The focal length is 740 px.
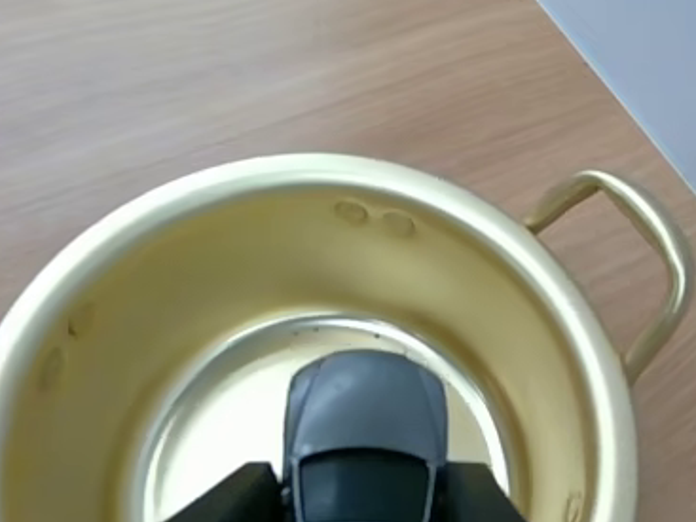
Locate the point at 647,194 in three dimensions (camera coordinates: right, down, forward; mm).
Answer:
(127, -28, 299)

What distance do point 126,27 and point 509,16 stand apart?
0.579 ft

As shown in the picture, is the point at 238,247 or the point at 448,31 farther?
the point at 448,31

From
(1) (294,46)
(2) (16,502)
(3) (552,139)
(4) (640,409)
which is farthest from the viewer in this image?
(1) (294,46)

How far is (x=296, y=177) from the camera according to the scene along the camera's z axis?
204mm

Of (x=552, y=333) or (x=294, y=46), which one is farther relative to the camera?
(x=294, y=46)

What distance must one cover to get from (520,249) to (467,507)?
0.113 m

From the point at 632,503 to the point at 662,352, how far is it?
0.368 feet

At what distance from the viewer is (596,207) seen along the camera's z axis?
0.970 feet

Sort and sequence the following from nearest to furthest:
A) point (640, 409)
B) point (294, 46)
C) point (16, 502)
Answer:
point (16, 502) < point (640, 409) < point (294, 46)

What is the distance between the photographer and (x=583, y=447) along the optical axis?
17.6 centimetres

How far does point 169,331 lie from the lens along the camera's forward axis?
213mm

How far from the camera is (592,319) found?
0.187 meters

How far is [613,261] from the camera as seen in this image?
283 mm

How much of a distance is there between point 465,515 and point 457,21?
29.9 centimetres

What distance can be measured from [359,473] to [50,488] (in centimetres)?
10.8

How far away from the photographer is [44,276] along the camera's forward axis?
0.192 m

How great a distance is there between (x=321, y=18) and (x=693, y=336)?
21.9 centimetres

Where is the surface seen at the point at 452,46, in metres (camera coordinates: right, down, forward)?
(0.049, -0.099, 0.342)

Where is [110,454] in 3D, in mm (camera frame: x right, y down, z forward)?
(-62, 52, 203)

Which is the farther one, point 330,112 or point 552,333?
point 330,112

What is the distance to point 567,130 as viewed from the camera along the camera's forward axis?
0.316m

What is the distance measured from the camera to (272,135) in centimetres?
31.6
